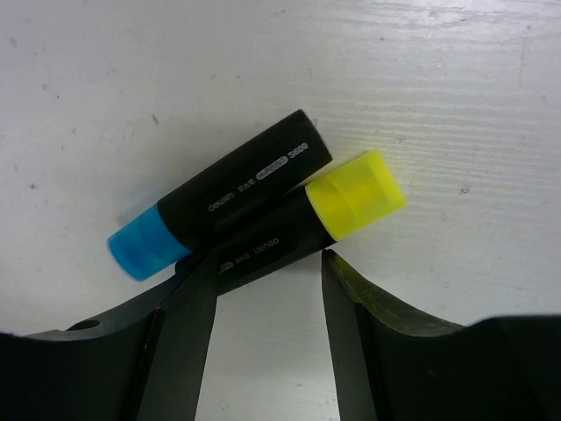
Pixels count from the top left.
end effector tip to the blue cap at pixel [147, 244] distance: 5.3cm
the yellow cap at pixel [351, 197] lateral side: Right
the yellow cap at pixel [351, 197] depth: 13.4cm
